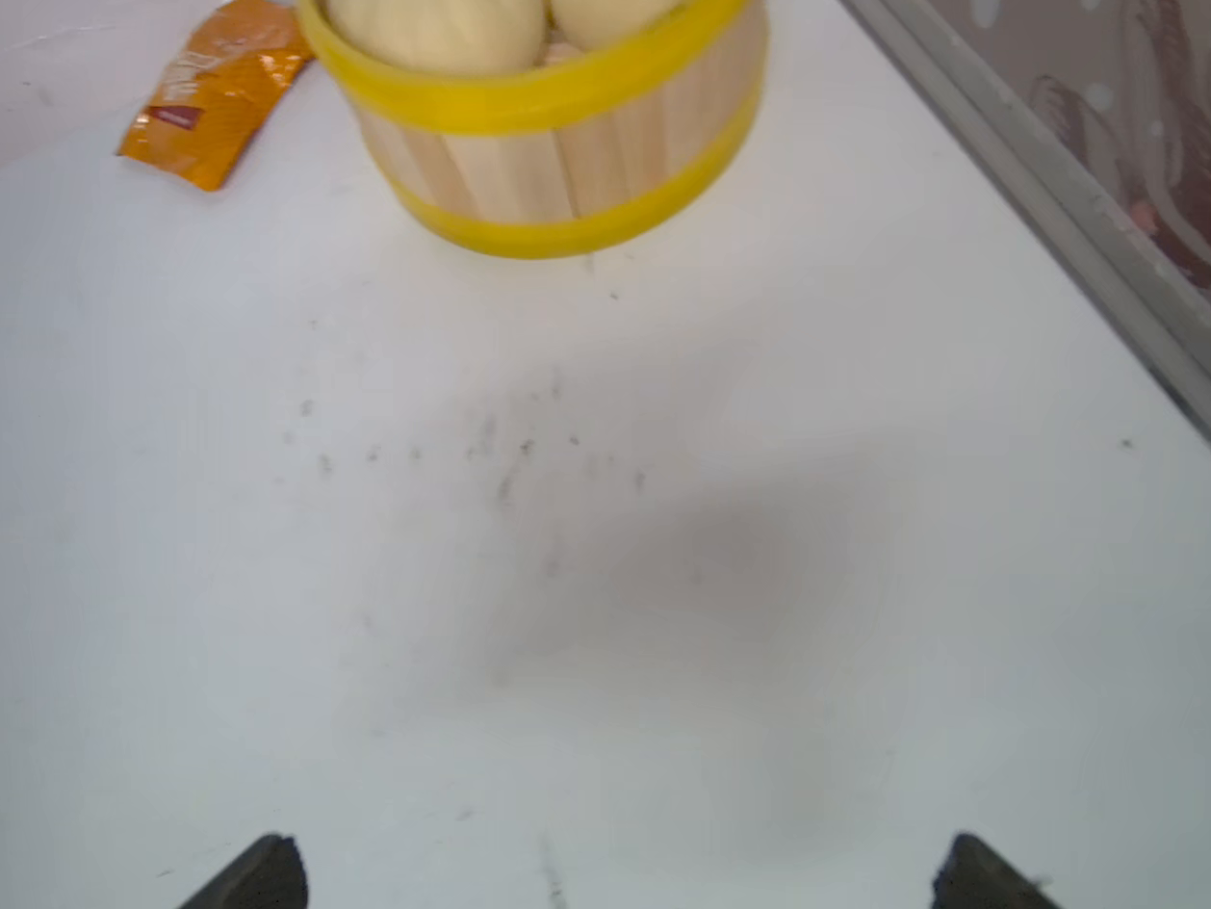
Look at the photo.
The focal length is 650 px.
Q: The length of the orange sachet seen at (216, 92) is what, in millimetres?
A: Approx. 98mm.
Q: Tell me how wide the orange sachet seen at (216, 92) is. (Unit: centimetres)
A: Approx. 5.1cm.
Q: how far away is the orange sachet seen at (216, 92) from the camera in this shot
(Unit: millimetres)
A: Approx. 285mm.
